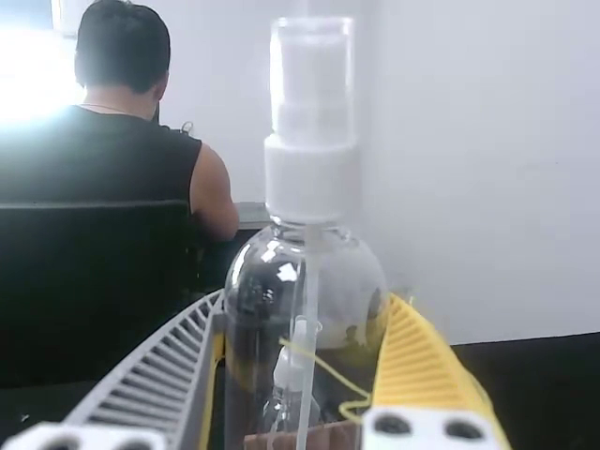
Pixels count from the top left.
Q: Depth estimate for the surface at (547, 323), please. Report lengths in centimetres. No need to be exact.
A: 94 centimetres
Q: What distance is there between the surface at (209, 119) and the surface at (44, 288), in centimetres? No need to be exact.
A: 155 centimetres
Q: Distance of the surface at (209, 119) from the lens, in centimetres? No need to be exact.
A: 205 centimetres
Q: Give the depth of the surface at (523, 411) relative to the camera. Report lengths in centimetres. No need to be exact.
A: 42 centimetres
